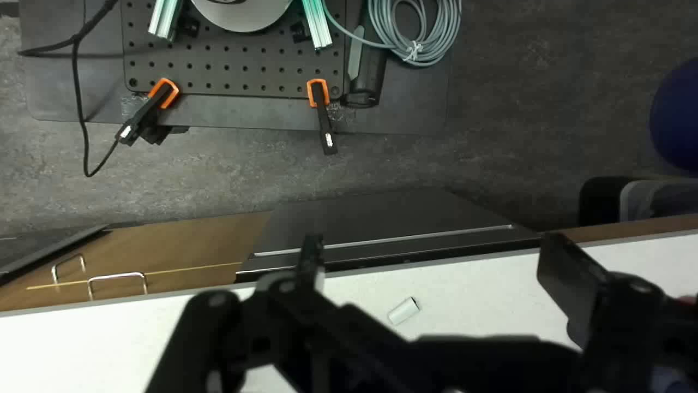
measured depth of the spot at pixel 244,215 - 1.5 m
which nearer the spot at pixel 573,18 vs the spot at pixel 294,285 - the spot at pixel 294,285
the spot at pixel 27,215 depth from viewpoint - 1.6 m
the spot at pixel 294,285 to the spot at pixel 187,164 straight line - 1.6 m
